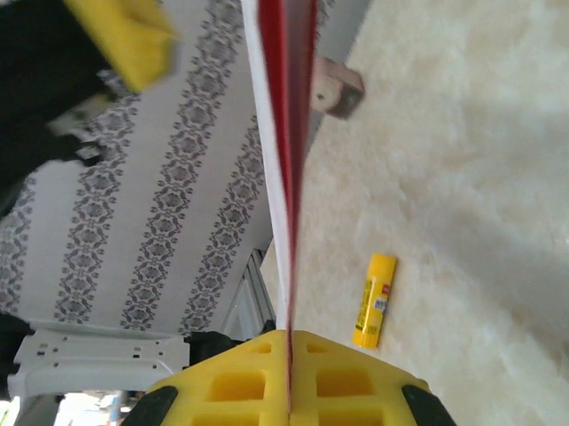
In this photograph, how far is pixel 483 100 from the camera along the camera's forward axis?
1.027 ft

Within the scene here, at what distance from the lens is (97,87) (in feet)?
0.65

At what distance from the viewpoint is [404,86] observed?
428mm

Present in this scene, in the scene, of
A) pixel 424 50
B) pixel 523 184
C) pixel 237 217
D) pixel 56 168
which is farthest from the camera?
pixel 237 217

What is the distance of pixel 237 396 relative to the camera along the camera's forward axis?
0.236 ft

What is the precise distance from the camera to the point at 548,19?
0.903ft

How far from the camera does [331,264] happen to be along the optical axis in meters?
0.48

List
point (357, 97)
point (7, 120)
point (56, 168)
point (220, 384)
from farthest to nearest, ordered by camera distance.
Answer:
point (56, 168) → point (357, 97) → point (7, 120) → point (220, 384)

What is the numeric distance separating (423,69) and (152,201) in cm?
53.3

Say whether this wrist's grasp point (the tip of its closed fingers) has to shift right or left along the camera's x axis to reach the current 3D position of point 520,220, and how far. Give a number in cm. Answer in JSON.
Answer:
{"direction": "right", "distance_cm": 17.4}

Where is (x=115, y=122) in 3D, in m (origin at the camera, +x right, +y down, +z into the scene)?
(-0.300, -0.168, 0.615)

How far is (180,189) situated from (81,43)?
0.53 meters

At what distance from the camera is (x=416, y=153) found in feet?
1.24

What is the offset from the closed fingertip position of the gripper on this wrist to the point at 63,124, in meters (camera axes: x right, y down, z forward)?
(-0.125, -0.087, 0.101)

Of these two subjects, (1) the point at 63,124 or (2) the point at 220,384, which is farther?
(1) the point at 63,124

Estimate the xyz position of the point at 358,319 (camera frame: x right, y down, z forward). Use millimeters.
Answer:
(76, 107, 361)

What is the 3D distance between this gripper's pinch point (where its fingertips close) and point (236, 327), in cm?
71.7

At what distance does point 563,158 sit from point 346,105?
32.1 centimetres

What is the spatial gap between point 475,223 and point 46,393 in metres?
0.49

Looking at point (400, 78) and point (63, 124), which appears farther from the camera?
point (400, 78)

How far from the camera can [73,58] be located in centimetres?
18.5

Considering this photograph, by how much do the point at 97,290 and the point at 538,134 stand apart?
31.59 inches

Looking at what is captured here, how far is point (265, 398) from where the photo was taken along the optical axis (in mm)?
60

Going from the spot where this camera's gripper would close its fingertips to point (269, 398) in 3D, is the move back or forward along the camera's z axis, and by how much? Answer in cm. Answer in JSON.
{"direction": "back", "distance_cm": 3.3}

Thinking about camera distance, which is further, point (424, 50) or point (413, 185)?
point (424, 50)

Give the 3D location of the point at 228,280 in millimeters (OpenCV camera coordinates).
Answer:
(-133, 150, 820)

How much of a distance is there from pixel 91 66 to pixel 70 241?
605 millimetres
